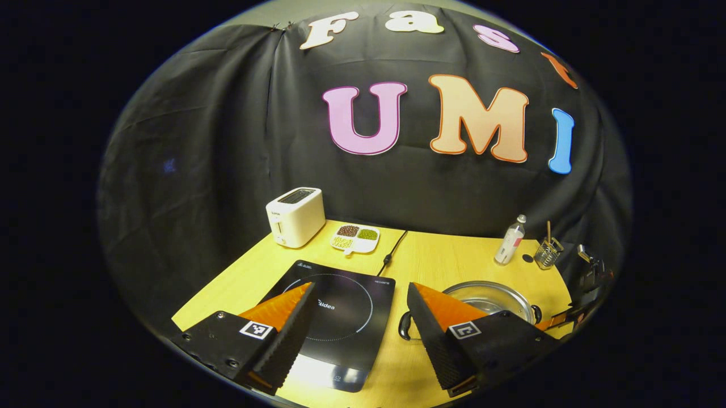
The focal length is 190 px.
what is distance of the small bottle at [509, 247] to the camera 40.9 cm.
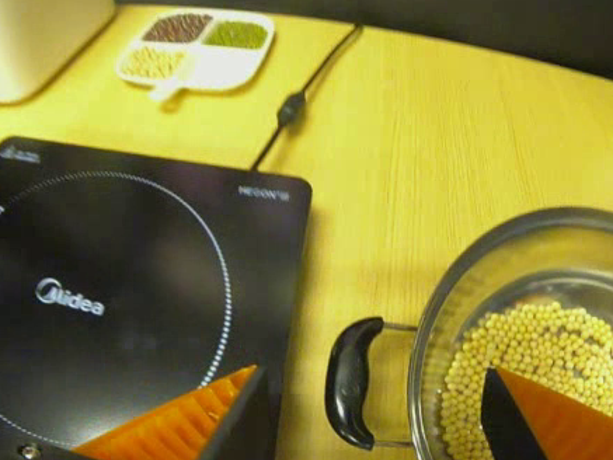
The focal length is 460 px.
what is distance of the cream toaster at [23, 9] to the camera 32.7 cm.
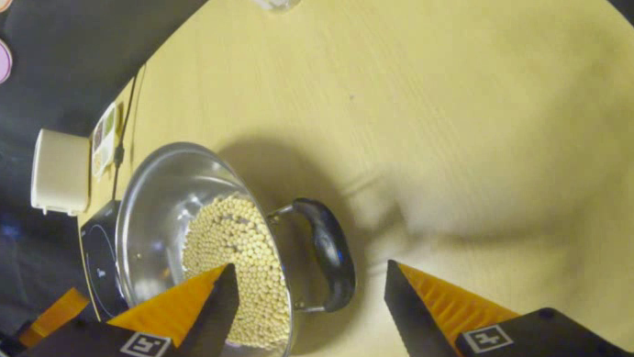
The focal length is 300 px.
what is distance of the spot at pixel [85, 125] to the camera 66.4 cm.
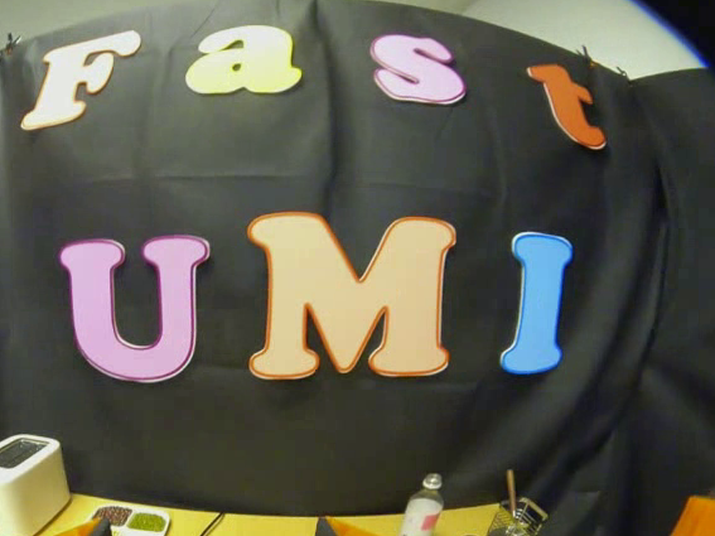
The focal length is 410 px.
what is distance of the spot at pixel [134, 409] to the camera 61.3 cm.
